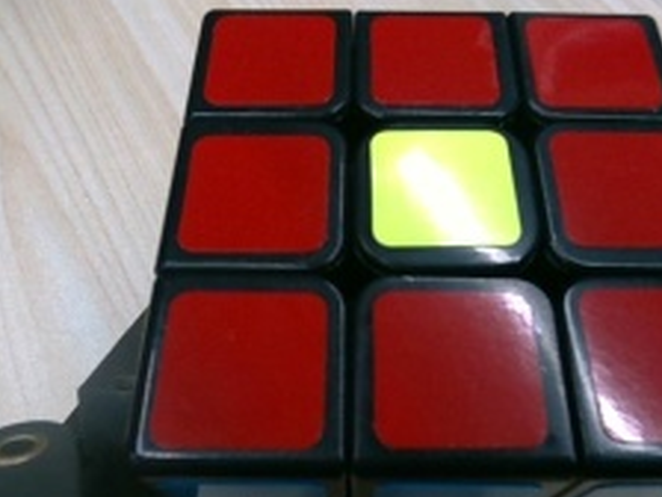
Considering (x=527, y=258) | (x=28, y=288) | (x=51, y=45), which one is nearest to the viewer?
(x=527, y=258)

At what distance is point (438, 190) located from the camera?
0.064 metres

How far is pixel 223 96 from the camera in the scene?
0.072 metres

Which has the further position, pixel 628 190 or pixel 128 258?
pixel 128 258

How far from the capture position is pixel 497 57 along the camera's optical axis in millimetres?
73

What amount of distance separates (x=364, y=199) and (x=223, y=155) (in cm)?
1.6

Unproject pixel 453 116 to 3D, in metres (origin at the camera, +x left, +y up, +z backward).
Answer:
(-0.013, 0.014, -0.069)

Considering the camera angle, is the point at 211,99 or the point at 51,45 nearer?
the point at 211,99

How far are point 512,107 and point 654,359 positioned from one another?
3.0 cm

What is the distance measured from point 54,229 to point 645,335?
0.427 ft

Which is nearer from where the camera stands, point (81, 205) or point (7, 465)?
point (7, 465)

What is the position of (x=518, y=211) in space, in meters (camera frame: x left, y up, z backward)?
(-0.018, 0.004, -0.062)

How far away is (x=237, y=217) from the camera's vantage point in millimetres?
63

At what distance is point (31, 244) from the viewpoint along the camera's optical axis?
0.481 feet

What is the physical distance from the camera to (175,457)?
51 millimetres

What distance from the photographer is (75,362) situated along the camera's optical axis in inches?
5.23

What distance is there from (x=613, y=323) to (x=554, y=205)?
1.3 centimetres

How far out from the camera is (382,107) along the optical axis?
0.070m

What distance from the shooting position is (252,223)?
0.063m

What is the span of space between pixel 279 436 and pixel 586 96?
0.048 meters

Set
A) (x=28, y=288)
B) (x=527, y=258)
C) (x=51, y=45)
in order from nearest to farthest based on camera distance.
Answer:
(x=527, y=258)
(x=28, y=288)
(x=51, y=45)

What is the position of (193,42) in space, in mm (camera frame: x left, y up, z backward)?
(36, 54, -174)
